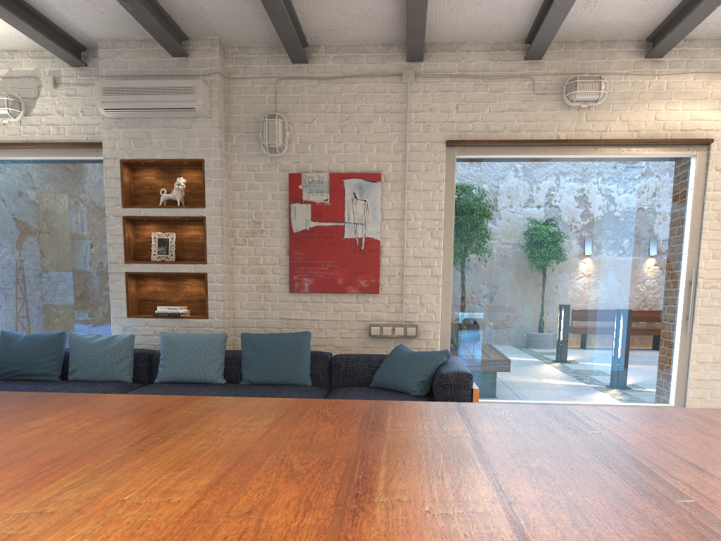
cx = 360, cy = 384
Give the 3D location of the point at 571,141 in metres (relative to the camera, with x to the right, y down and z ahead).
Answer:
(1.63, -1.88, 4.74)

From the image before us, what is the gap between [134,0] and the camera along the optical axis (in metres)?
3.81

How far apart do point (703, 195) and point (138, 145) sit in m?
4.46

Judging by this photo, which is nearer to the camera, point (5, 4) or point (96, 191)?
point (5, 4)

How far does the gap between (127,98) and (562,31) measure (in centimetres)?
327

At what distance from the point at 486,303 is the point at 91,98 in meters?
3.64

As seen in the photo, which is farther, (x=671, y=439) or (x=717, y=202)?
(x=717, y=202)

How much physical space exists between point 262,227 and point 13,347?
2.15m

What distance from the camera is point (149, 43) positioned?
473 centimetres

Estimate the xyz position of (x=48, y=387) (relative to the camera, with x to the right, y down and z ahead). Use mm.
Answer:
(-2253, 15, 4438)

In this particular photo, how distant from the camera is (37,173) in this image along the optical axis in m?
5.22

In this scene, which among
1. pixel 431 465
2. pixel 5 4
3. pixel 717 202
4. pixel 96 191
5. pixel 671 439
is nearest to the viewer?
pixel 431 465

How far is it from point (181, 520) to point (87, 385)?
171 inches

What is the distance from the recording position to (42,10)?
4286 mm

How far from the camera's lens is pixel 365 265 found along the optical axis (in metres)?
5.00

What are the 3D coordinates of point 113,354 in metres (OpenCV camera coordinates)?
(-1.89, -0.23, 4.70)

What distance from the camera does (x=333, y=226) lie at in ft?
16.3

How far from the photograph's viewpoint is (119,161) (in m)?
4.88

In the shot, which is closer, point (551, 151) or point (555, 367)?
point (551, 151)

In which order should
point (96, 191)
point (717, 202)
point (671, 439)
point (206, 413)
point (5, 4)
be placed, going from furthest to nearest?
point (96, 191) → point (717, 202) → point (5, 4) → point (206, 413) → point (671, 439)

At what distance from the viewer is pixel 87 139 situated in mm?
5043

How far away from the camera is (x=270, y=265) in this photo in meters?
5.09

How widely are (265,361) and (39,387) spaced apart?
1.61 meters
